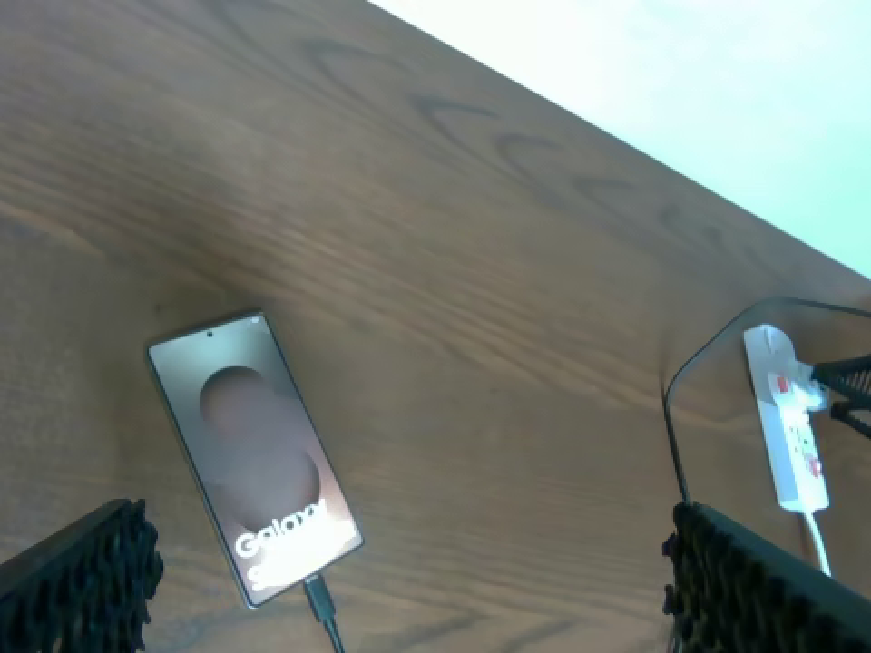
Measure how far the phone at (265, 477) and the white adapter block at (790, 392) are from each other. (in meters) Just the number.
0.546
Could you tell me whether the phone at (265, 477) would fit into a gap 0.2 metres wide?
yes
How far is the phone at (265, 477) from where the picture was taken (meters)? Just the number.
0.347
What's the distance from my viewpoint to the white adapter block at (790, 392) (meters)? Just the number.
0.614
